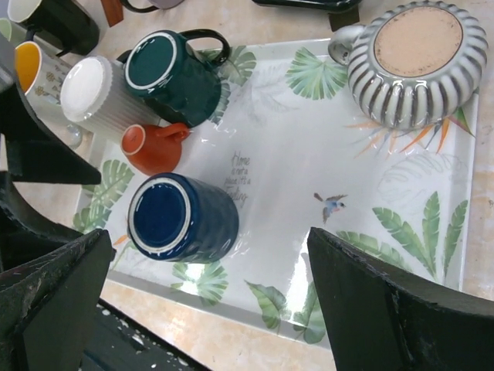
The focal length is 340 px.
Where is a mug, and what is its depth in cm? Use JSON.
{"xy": [184, 219], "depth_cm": 29.4}
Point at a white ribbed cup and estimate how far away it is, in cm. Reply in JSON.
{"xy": [102, 107], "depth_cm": 37.5}
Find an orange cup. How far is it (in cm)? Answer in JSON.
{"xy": [152, 148], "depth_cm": 38.6}
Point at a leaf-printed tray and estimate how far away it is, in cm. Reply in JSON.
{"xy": [311, 168], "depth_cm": 34.4}
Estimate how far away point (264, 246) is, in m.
0.348
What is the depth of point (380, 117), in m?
0.284
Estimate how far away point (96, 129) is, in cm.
39.9
